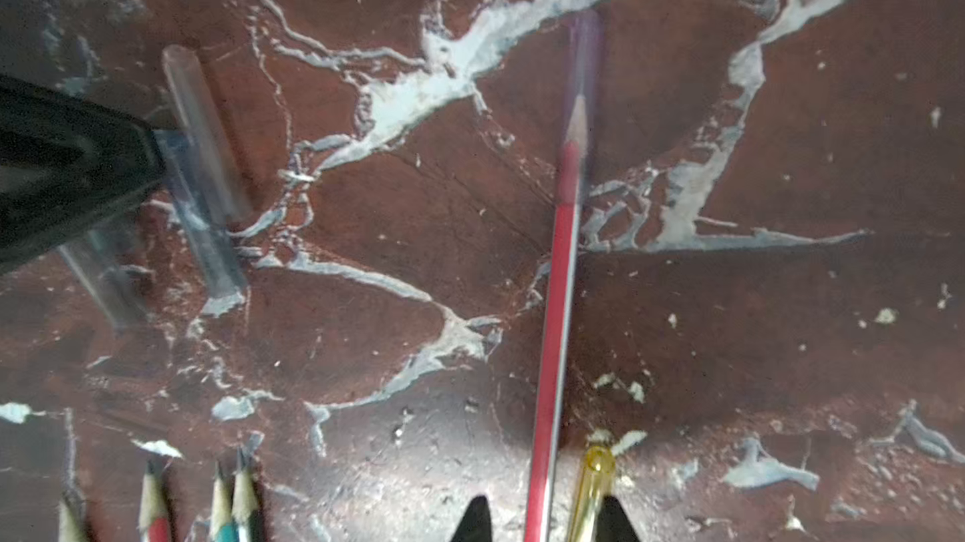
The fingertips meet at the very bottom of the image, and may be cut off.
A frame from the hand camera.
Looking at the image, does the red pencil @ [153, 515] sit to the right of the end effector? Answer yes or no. no
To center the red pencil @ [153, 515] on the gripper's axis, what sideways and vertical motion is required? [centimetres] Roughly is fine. 12 centimeters left, 4 centimeters down
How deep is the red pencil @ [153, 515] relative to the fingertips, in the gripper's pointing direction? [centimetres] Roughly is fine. 3 centimeters
